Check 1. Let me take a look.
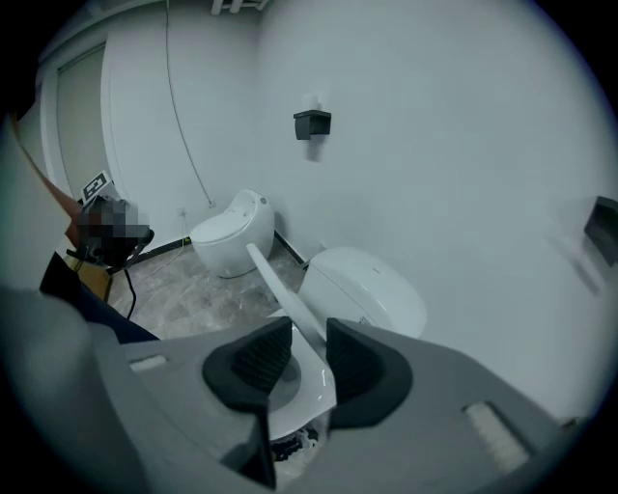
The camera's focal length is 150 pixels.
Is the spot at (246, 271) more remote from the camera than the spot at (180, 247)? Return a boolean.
False
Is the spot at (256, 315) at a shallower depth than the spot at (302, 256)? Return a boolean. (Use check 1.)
True
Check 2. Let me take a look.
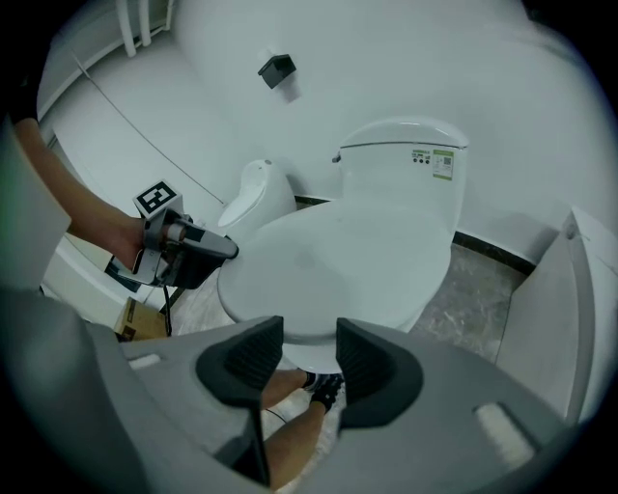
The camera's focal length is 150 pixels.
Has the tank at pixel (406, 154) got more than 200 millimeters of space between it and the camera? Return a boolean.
True
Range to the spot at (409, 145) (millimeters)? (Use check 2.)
289
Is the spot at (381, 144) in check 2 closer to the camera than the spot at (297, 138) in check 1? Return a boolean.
True
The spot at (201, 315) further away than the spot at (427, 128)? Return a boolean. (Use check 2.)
True
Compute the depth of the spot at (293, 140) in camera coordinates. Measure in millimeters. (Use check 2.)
938
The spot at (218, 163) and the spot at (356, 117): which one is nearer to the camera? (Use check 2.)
spot at (356, 117)
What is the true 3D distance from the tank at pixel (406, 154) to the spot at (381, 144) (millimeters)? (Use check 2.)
75
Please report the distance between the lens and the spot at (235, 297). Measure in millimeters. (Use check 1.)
1001
